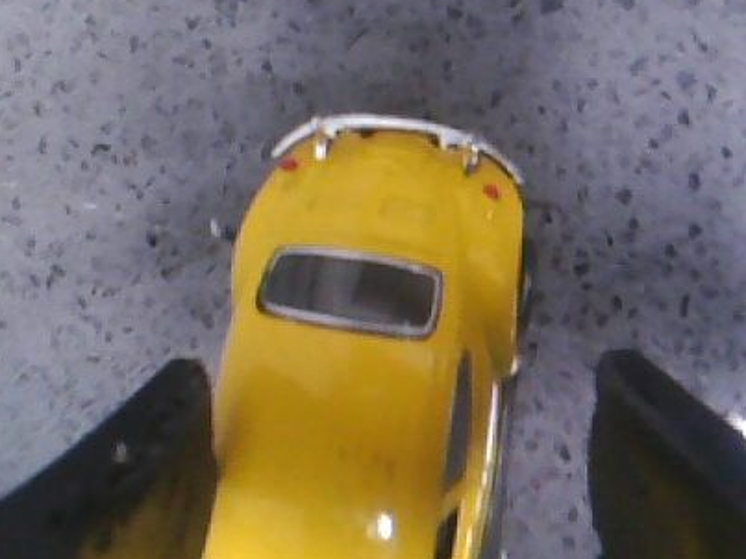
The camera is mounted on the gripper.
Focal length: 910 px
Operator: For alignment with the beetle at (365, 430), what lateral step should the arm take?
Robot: 0.3 centimeters to the left
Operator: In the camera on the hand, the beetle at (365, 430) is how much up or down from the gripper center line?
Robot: 0.2 centimeters up
